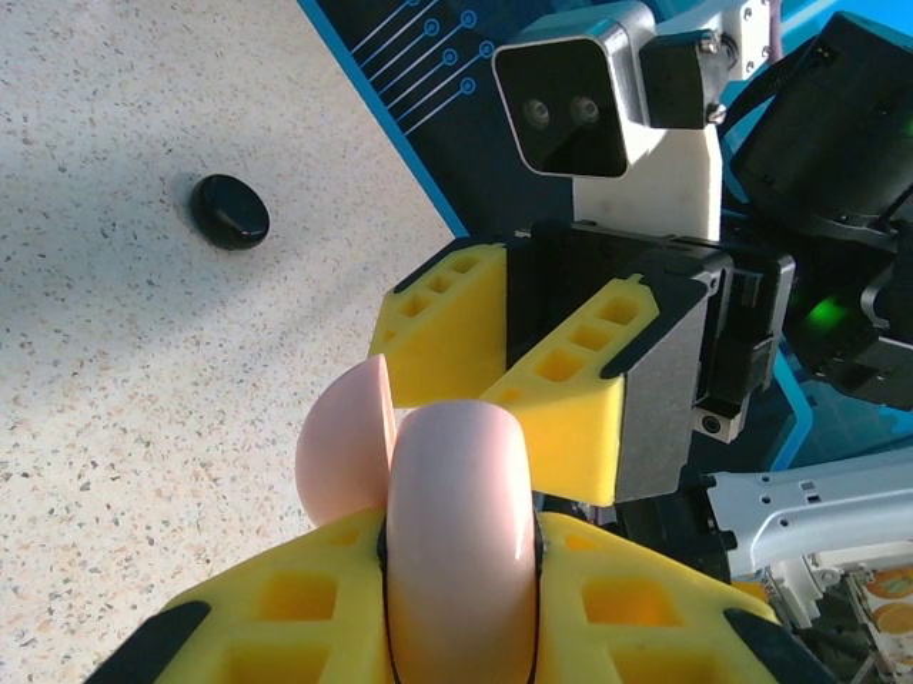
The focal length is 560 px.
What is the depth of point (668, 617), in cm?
6.3
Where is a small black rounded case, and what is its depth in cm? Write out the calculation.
Location: (230, 210)
Endpoints: (204, 237), (252, 189)
Span in the image = sqrt((252 - 204)^2 + (237 - 189)^2) = 68 px
Actual span ≈ 4.4 cm
Distance = focal length * actual span / span in the image = 560 * 4.4 / 68 = 36.2 cm
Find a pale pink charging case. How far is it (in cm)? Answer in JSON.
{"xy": [460, 529], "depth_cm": 6.7}
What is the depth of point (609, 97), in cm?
14.6
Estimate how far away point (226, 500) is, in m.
0.27
